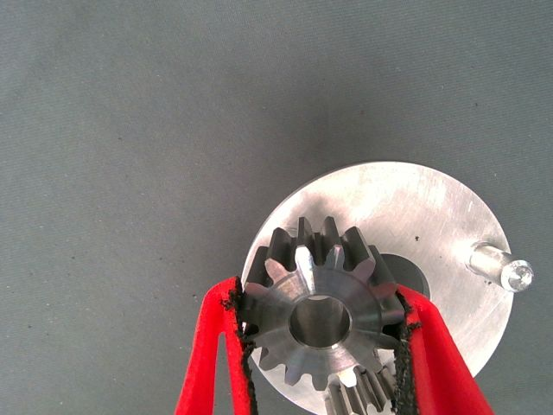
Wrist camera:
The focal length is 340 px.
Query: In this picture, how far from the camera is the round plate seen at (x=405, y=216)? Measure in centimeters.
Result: Around 14.9 centimeters
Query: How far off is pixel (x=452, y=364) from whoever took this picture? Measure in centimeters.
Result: Around 6.7 centimeters
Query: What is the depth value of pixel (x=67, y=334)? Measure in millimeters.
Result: Around 164 millimeters
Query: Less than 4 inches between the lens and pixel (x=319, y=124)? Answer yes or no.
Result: No
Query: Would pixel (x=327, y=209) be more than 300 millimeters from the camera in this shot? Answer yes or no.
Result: No
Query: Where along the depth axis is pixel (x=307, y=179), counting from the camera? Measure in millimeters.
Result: Around 158 millimeters
